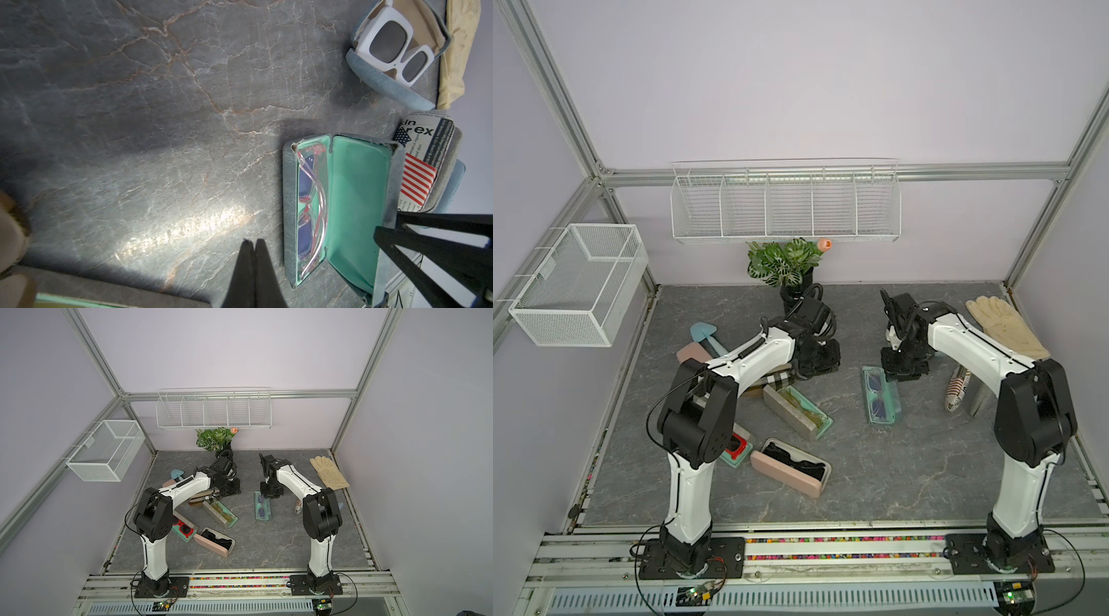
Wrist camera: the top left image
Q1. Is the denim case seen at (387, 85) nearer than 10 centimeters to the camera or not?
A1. no

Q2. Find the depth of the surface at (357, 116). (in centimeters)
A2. Somewhere near 23.6 centimeters.

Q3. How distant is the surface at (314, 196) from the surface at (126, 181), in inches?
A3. ~7.0 inches

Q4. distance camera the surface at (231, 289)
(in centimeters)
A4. I'd estimate 6.4 centimeters.

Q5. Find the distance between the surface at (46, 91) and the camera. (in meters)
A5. I'd estimate 0.096 meters.

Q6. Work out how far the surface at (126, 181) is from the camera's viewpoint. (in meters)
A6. The surface at (126, 181) sits about 0.122 meters away.

